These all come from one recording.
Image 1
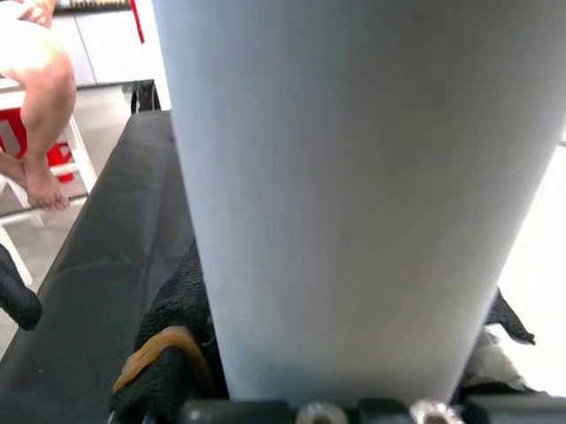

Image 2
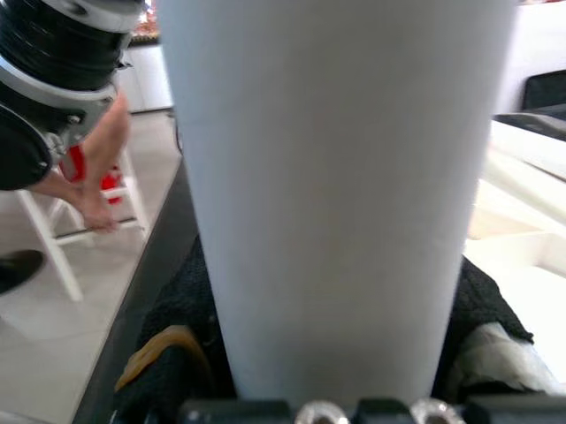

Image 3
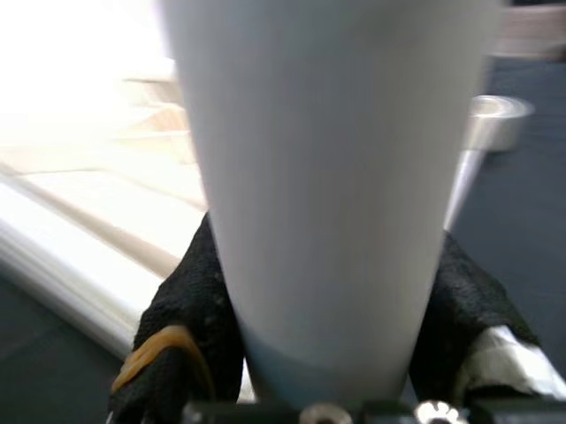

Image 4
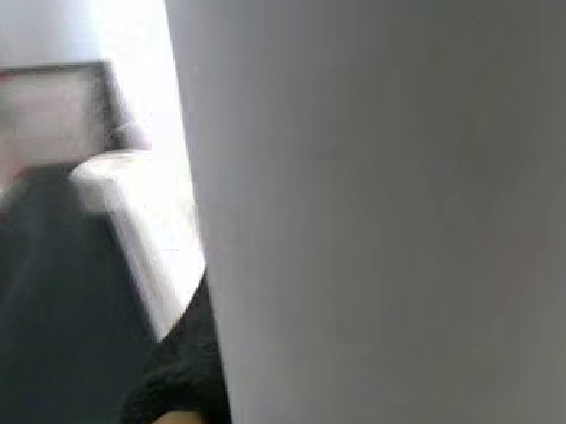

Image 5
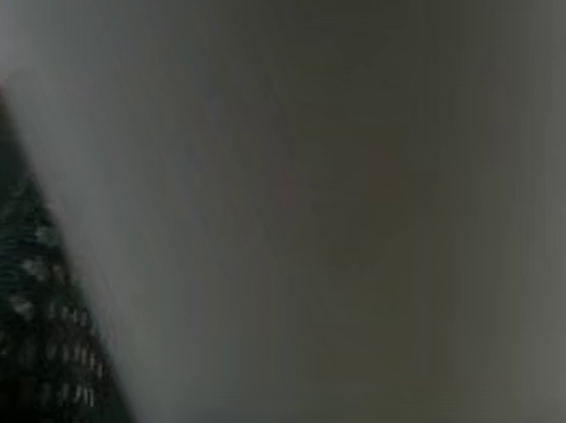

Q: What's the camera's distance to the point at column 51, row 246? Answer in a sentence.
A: The z-distance from the camera to the point at column 51, row 246 is 2.6 inches.
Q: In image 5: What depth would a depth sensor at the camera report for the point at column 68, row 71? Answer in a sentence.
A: From where the picture was taken, the point at column 68, row 71 is about 2.0 inches away.
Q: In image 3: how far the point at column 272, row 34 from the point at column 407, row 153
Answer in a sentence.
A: The estimated distance from the point at column 407, row 153 to the point at column 272, row 34 is 0.9 inches.
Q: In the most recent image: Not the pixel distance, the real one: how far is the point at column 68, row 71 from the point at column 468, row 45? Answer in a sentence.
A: The actual distance between the point at column 68, row 71 and the point at column 468, row 45 is close to 1.2 inches.
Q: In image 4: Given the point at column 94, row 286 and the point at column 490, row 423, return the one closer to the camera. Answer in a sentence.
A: Of the point at column 94, row 286 and the point at column 490, row 423, the shallower in depth is the point at column 490, row 423.
